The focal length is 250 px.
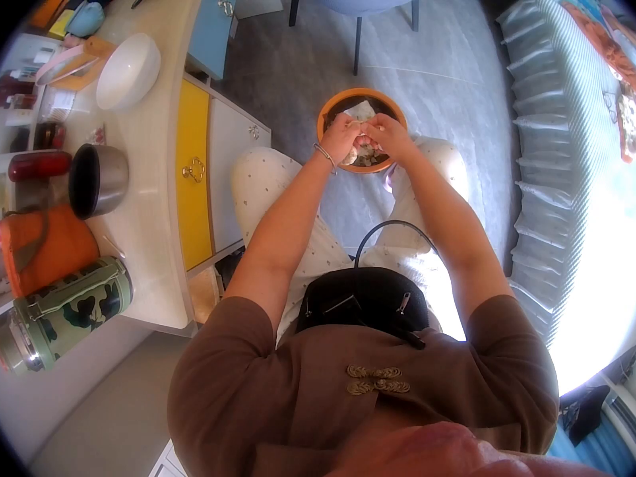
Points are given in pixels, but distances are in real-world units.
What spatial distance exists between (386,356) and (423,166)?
31.6cm

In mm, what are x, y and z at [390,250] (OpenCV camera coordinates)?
(138, 22, 450)

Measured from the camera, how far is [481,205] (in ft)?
2.995

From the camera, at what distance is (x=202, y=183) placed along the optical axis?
42.6 centimetres

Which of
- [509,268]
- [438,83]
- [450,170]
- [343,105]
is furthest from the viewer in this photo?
[509,268]

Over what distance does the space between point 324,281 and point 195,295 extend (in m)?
0.389

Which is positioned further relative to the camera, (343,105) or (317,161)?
(343,105)

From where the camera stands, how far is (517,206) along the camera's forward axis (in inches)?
34.39

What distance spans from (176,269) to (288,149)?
77.8 centimetres

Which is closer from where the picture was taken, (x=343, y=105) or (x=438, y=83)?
(x=343, y=105)

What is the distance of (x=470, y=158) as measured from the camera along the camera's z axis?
88.9 centimetres

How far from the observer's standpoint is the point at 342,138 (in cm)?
41.6

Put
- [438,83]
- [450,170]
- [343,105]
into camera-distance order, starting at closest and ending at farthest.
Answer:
[450,170] → [343,105] → [438,83]

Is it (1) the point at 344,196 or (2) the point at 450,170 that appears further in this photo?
(1) the point at 344,196

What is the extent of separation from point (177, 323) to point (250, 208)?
0.238 m

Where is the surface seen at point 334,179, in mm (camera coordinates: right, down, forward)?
(67, -246, 1000)

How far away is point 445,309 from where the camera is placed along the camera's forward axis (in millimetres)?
436

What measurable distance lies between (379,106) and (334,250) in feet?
1.662

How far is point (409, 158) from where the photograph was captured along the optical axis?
39.8cm

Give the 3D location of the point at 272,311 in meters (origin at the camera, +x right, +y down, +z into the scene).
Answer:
(-0.059, 0.093, 0.301)

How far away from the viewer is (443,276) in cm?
42.4

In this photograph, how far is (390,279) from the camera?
0.410 m

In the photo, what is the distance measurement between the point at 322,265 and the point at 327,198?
23.65 inches
